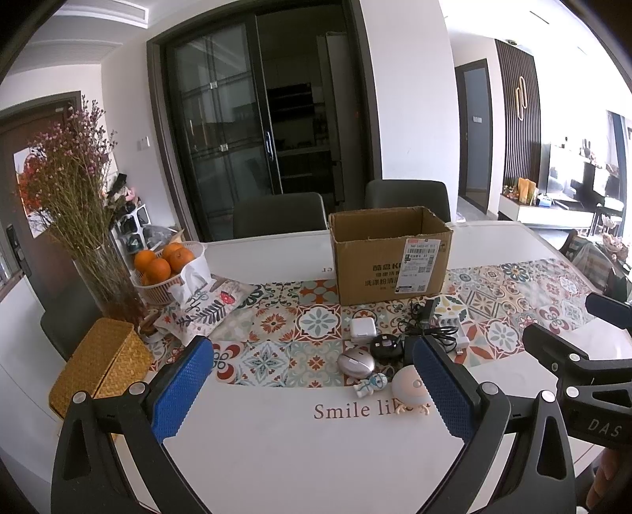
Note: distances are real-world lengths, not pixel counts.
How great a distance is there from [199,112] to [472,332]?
199.7cm

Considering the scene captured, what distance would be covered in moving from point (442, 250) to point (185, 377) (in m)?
0.471

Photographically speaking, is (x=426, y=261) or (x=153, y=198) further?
(x=153, y=198)

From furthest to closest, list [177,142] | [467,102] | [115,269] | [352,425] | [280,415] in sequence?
1. [467,102]
2. [177,142]
3. [115,269]
4. [280,415]
5. [352,425]

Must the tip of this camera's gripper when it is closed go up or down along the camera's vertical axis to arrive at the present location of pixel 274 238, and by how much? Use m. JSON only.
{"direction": "up", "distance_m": 0.142}

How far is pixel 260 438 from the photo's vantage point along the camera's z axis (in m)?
0.289

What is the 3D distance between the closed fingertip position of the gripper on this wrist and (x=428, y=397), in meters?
0.271

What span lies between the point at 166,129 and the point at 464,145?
3978 mm

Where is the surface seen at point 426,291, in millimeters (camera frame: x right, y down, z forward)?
(247, 50, 490)

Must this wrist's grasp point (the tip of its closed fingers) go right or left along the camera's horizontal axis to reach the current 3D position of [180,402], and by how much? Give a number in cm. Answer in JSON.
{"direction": "left", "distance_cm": 5.1}

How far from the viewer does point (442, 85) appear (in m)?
1.114

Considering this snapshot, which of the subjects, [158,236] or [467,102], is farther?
[467,102]

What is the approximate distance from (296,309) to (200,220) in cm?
170.4

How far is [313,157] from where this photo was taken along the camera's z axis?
7.168 ft

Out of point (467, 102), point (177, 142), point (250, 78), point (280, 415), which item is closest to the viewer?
point (280, 415)

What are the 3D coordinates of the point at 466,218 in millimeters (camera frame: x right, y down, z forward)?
(1930, -632, 2585)

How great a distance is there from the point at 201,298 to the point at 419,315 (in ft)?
1.469

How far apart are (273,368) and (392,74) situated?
1.693 metres

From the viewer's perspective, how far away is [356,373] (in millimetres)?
346

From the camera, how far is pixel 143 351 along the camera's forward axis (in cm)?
39.4

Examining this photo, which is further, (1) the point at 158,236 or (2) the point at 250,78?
(1) the point at 158,236

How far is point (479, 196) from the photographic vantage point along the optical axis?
3.102 m

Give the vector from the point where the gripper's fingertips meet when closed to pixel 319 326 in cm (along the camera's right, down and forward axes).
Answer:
(1.3, 7.9, 34.2)

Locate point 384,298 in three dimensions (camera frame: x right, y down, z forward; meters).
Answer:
(0.150, 0.062, 0.497)

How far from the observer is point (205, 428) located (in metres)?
0.301

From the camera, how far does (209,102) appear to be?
134.9 centimetres

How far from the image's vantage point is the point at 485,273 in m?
0.528
